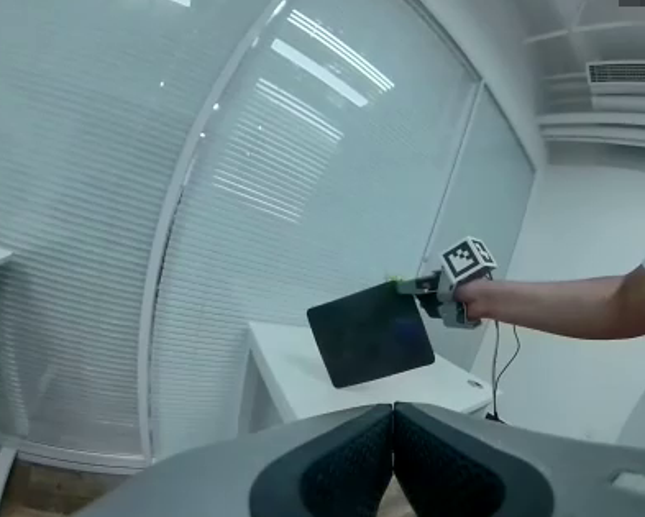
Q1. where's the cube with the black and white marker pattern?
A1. it's on top of the handheld device, right by the person's hand.

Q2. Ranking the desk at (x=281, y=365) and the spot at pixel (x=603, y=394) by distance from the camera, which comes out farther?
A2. the spot at pixel (x=603, y=394)

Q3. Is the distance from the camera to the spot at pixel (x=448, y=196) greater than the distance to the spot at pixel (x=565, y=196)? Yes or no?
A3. no

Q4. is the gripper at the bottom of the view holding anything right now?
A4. no, its fingers are closed together with nothing visible between them.

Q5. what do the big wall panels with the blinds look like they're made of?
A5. glass

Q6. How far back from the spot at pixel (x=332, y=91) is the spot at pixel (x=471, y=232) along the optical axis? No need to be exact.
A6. 53 cm

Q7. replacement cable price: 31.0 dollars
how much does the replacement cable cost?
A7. the replacement cable costs 31.0 dollars.

